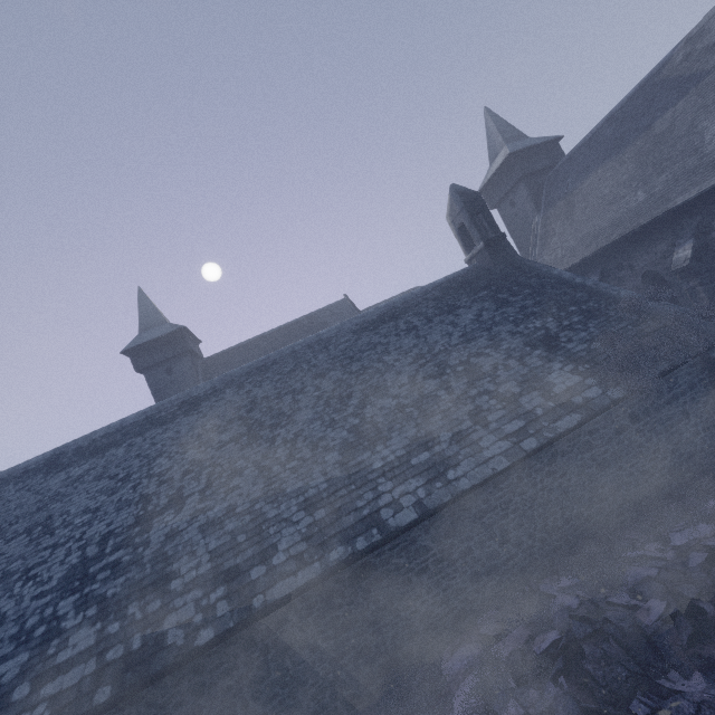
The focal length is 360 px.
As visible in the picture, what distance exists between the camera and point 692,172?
44.0 ft

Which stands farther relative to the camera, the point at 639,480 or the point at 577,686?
the point at 639,480

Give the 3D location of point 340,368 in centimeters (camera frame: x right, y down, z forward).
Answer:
(-64, 40, 1331)

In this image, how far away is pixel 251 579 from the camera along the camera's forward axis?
26.4 ft

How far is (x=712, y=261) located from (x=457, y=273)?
30.9 ft

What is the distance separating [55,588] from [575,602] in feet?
39.5

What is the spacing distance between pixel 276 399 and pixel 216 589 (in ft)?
19.8

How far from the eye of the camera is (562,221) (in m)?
20.6

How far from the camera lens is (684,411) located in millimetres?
10141

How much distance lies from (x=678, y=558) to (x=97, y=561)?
1353cm

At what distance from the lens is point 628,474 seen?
954cm

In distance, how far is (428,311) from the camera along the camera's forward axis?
588 inches

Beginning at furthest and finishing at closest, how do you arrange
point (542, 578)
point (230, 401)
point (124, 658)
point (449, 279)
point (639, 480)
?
point (449, 279) → point (230, 401) → point (639, 480) → point (542, 578) → point (124, 658)

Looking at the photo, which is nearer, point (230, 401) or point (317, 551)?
point (317, 551)

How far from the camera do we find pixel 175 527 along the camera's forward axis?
948 centimetres

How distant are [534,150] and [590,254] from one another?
33.8 feet

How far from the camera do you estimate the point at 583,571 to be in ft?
26.6

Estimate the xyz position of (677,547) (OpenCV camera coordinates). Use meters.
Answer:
(6.82, 4.06, 7.61)

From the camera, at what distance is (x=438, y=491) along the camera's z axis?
28.6 ft

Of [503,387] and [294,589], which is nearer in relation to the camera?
[294,589]

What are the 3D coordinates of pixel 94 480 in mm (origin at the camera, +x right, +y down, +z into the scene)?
(-8636, 4052, 11734)

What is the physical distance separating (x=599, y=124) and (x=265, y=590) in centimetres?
2570

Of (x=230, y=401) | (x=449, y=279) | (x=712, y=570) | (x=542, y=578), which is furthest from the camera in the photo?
(x=449, y=279)
